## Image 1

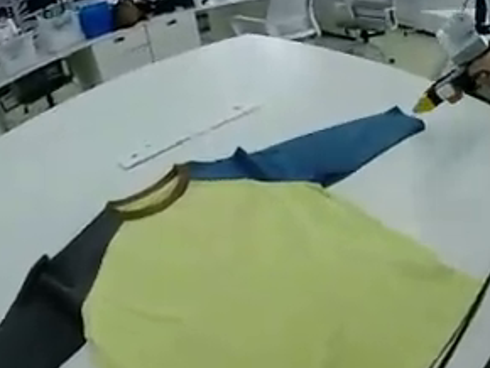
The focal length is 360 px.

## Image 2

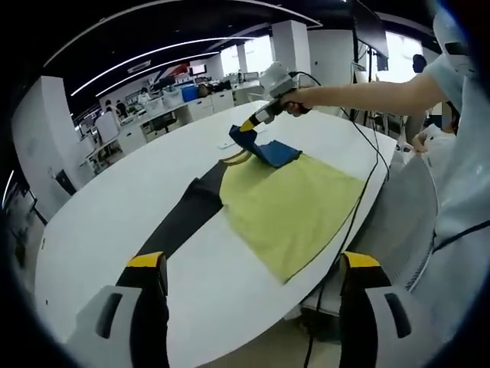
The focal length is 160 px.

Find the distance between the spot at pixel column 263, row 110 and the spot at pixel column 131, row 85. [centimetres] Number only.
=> 879.7
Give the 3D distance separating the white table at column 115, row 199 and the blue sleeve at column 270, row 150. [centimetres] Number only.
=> 67.8
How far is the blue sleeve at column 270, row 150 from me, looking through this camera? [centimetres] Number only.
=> 59.2
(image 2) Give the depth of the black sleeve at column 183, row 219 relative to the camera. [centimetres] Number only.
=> 38.9
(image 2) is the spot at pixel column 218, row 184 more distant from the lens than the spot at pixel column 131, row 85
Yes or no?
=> no
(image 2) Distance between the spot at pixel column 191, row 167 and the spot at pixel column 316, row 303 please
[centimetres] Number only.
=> 57.5
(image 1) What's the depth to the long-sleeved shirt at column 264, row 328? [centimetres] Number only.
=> 31.2
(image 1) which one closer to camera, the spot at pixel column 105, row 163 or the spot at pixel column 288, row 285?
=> spot at pixel column 288, row 285
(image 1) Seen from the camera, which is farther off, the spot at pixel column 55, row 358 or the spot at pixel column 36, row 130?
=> spot at pixel column 36, row 130
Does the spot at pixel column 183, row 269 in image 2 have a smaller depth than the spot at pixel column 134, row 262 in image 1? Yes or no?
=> yes
